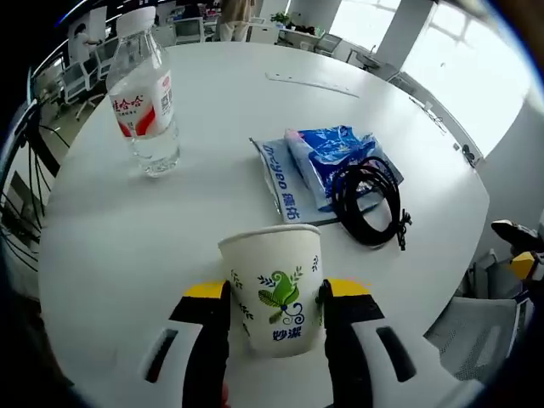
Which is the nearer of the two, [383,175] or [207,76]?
[383,175]

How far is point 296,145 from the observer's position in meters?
0.183

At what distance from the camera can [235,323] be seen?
0.119 m

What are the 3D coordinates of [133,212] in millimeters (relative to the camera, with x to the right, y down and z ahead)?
(-149, 11, 142)

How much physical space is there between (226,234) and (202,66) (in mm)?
475

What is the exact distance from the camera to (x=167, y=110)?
117 millimetres

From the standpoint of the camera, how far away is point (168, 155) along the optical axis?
0.155 metres

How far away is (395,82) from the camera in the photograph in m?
1.478

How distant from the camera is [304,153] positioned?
0.562 feet

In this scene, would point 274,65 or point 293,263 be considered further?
point 274,65

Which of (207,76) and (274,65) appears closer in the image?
(207,76)

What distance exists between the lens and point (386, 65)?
1110mm

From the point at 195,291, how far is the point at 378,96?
2.624ft

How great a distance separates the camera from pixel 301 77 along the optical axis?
40.8 cm

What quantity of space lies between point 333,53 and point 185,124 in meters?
3.040

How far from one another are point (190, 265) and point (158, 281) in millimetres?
36

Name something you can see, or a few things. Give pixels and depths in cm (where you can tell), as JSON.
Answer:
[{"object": "blue packet", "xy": [333, 157], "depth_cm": 18.8}, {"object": "coiled black cable", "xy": [367, 204]}, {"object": "water bottle", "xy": [143, 100]}, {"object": "white paper cup", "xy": [274, 293], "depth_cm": 8.5}, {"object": "flat pouch", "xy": [280, 183], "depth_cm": 17.8}]

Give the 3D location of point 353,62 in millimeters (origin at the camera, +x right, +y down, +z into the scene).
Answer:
(1287, -2382, 2160)
